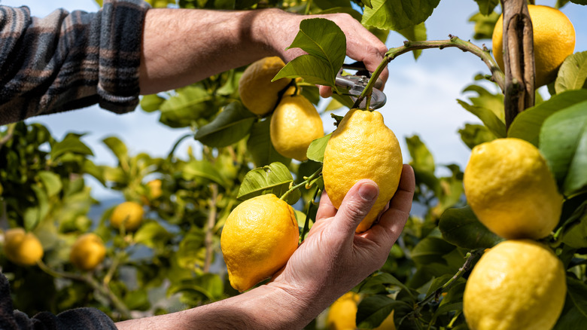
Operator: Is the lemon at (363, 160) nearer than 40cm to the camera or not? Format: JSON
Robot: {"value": false}
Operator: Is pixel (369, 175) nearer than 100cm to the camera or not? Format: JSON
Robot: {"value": true}
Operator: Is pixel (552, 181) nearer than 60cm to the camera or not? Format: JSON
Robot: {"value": true}
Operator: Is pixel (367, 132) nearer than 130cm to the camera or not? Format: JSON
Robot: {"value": true}
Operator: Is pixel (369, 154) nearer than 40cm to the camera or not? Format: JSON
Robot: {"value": false}
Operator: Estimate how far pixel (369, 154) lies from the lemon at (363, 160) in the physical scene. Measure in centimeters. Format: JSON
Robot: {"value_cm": 0.8}
